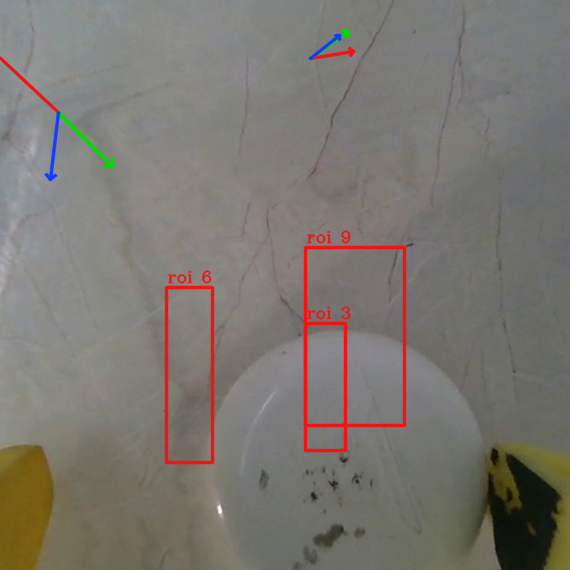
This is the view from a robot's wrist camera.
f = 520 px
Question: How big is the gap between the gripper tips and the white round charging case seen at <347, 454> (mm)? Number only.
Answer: 17

